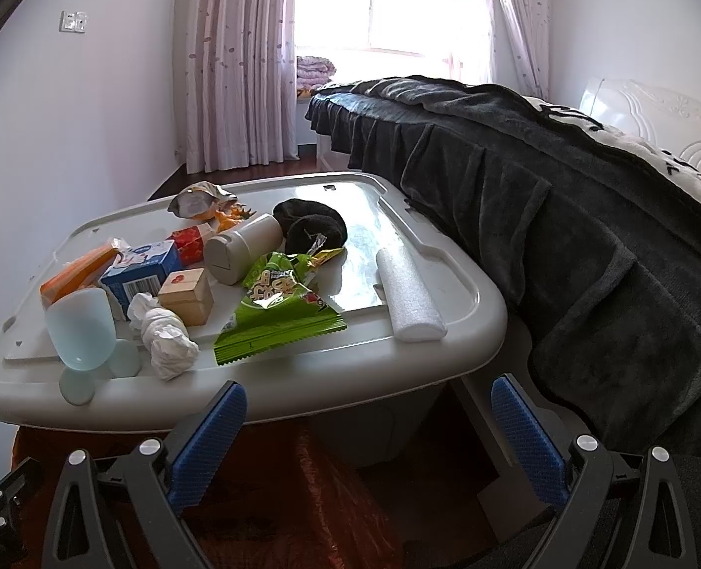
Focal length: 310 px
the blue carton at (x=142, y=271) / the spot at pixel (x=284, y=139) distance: 2011 mm
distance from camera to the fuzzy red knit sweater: not in frame
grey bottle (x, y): (x=240, y=252)
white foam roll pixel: (x=409, y=296)
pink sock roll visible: no
